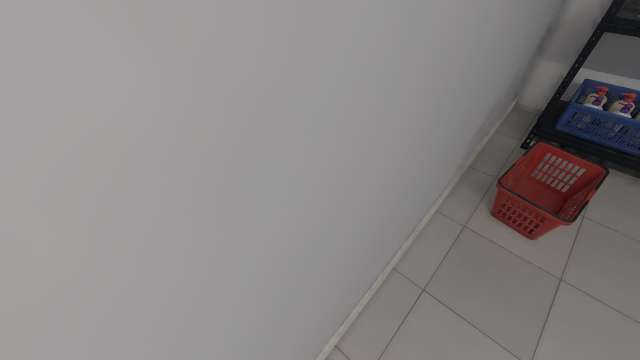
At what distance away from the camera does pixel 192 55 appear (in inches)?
6.76

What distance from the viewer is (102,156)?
0.161 meters

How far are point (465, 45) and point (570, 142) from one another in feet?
4.522

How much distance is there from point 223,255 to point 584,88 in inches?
82.28

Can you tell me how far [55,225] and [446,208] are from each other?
1487 mm

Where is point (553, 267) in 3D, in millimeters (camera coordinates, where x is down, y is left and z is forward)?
(376, -1004, 1162)

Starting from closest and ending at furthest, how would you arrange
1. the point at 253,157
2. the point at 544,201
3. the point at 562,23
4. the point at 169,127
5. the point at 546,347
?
1. the point at 169,127
2. the point at 253,157
3. the point at 546,347
4. the point at 544,201
5. the point at 562,23

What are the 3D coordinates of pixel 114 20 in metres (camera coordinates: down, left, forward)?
(-0.080, 0.104, 0.136)

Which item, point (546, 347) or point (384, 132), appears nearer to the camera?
point (384, 132)

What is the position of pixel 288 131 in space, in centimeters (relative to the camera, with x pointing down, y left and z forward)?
(-4.9, 3.2, 27.5)

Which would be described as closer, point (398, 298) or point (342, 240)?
point (342, 240)

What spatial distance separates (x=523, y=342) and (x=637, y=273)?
2.027 feet

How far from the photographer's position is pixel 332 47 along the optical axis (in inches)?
10.41

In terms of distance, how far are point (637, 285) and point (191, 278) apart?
1663 millimetres

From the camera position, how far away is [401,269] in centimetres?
120.8

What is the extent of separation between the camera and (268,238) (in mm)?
343

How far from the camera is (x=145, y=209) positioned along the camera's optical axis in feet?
0.649

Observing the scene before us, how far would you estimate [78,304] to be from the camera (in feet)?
0.636

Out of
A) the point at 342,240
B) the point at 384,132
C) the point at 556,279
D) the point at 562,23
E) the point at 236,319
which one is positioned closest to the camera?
the point at 236,319

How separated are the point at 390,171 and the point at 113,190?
0.498 metres

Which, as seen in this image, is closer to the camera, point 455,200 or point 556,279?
point 556,279

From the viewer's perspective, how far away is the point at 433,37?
1.396 ft

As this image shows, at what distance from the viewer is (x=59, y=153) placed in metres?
0.145
